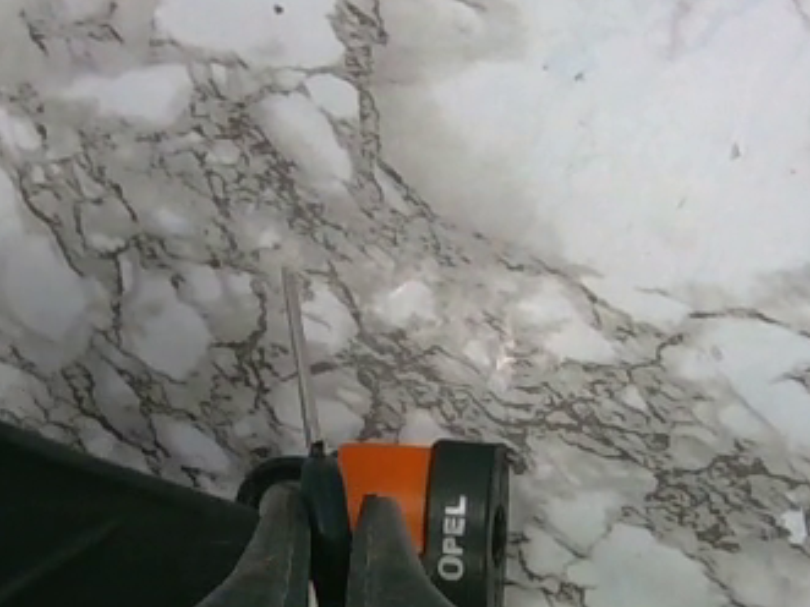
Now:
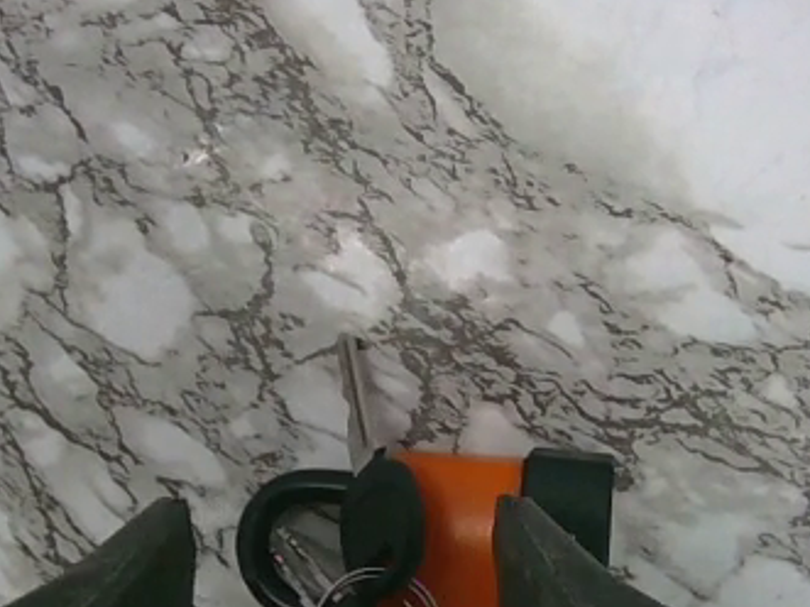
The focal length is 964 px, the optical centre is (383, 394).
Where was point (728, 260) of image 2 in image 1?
[593, 300]
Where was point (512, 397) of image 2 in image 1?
[437, 404]
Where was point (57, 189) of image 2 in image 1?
[116, 257]
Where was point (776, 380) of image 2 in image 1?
[631, 389]
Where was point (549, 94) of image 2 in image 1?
[462, 183]
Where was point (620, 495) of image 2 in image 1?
[517, 477]
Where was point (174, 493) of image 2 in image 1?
[193, 478]
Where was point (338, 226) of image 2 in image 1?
[313, 280]
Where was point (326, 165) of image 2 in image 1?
[304, 236]
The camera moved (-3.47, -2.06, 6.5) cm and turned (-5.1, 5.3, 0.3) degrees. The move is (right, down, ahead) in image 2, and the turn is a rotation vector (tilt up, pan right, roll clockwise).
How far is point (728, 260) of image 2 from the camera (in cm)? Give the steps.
In image 1: (593, 300)
Lens distortion: small
With the camera's turn undone = (593, 300) rotated by (5.1, -5.3, -0.3) degrees = (502, 214)
Parallax in x = 502 - 728 = -226 px
Pixels from centre = 502 - 383 = 119 px
Depth = (focal length * move right - pixels from centre * move ahead) / parallax = (964 * (-3.47) - 119 * 6.5) / (-226) = (-3345.08 - 773.5) / (-226) = -4118.58 / (-226) = 18.2 cm
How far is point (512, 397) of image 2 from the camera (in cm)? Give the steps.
In image 1: (437, 404)
Lens distortion: small
With the camera's turn undone = (437, 404) rotated by (5.1, -5.3, -0.3) degrees = (348, 318)
Parallax in x = 348 - 512 = -164 px
Pixels from centre = 348 - 383 = -35 px
Depth = (focal length * move right - pixels from centre * move ahead) / parallax = (964 * (-3.47) - (-35) * 6.5) / (-164) = (-3345.08 - (-227.5)) / (-164) = -3117.58 / (-164) = 19.0 cm
